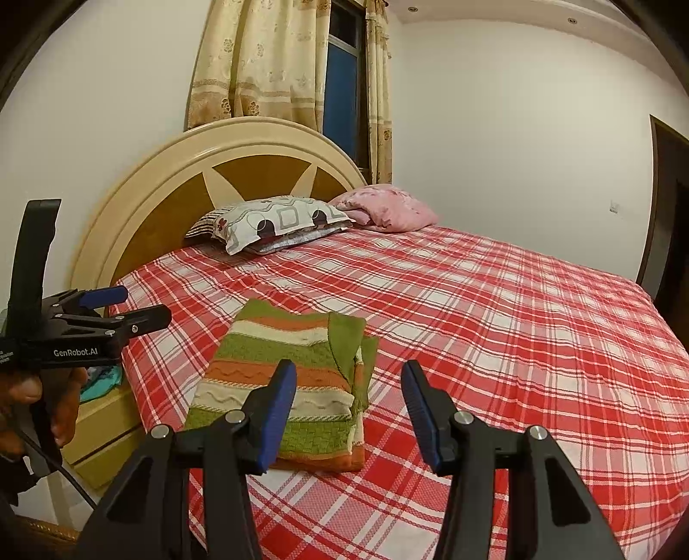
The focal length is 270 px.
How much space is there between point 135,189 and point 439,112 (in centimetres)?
203.6

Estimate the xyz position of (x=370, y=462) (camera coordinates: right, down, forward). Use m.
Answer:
(0.024, 0.171, 0.226)

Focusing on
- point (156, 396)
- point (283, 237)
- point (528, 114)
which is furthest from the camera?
point (528, 114)

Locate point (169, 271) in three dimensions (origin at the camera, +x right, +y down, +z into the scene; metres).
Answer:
(-0.530, -0.066, 0.658)

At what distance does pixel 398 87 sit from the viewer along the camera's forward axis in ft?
5.315

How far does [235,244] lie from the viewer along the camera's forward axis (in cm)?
65.7

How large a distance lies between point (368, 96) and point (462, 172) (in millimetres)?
896

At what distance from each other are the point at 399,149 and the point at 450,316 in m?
1.822

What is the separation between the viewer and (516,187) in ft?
5.182

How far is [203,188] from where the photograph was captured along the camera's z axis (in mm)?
820

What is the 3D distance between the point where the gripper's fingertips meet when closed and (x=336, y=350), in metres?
0.192

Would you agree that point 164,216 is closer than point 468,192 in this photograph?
Yes

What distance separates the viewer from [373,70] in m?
1.297

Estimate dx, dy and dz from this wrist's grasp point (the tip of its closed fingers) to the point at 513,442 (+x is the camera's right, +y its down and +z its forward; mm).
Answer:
(56, 15, -63)

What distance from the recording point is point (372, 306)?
52.5 cm

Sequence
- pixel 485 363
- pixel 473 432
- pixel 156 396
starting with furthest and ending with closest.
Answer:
pixel 485 363
pixel 156 396
pixel 473 432

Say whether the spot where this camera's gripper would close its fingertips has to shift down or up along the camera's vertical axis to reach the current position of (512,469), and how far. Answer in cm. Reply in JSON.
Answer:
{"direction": "down", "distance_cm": 2.5}

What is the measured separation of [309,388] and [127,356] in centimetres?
40.0

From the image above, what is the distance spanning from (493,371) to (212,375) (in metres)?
0.396

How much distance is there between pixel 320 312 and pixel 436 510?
1.282 ft

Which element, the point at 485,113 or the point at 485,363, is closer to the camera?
the point at 485,363

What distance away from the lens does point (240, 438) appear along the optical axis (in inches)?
2.89

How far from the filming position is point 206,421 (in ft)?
0.748

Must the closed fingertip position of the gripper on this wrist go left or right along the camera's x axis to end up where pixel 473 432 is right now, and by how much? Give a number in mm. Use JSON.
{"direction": "right", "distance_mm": 40}

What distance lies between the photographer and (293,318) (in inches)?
16.05

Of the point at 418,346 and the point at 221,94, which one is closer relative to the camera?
the point at 418,346

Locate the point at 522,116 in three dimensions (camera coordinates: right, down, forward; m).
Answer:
(1.338, -1.342, 1.324)
